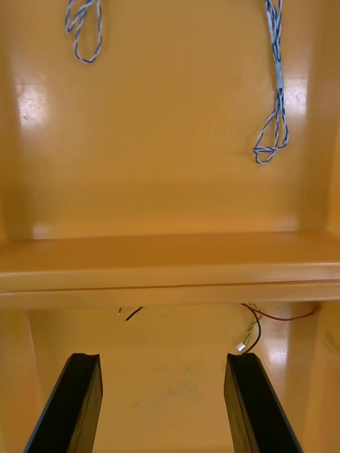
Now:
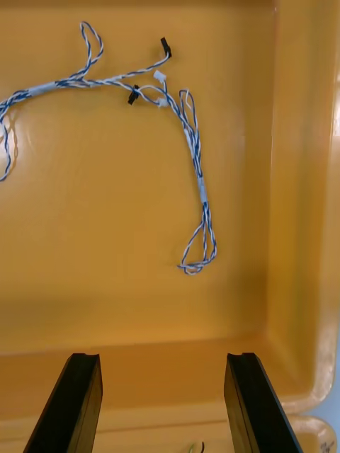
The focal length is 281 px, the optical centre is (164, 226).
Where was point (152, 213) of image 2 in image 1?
[230, 98]
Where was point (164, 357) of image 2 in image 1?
[234, 238]
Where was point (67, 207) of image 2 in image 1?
[151, 90]
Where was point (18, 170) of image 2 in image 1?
[107, 51]
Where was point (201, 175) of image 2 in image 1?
[279, 60]
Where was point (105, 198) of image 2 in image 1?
[187, 82]
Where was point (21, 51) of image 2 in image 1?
out of view
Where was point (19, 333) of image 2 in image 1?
[99, 215]
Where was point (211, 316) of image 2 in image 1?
[277, 206]
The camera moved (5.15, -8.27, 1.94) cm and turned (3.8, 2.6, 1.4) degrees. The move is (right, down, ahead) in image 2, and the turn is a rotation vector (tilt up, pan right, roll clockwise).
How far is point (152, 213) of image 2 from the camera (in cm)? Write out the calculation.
Match in image 1: (230, 98)
Lens distortion: small
Without the rotation = (230, 98) rotated by (-3.8, -2.6, -1.4) degrees = (212, 120)
Shift in y = 120 - 213 = -93 px
Pixels from centre = 120 - 226 = -106 px
Depth = (focal length · move down - pixels from centre · move ahead) / shift = (281 · (-8.27) - (-106) · 1.94) / (-93) = (-2323.87 - (-205.64)) / (-93) = -2118.23 / (-93) = 22.8 cm
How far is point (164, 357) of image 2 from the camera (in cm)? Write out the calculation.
Match in image 1: (234, 238)
Lens distortion: small
Without the rotation = (234, 238) rotated by (-3.8, -2.6, -1.4) degrees = (221, 255)
Shift in y = 255 - 357 = -102 px
Pixels from centre = 255 - 226 = 29 px
Depth = (focal length · move down - pixels from centre · move ahead) / shift = (281 · (-8.27) - 29 · 1.94) / (-102) = (-2323.87 - 56.26) / (-102) = -2380.13 / (-102) = 23.3 cm
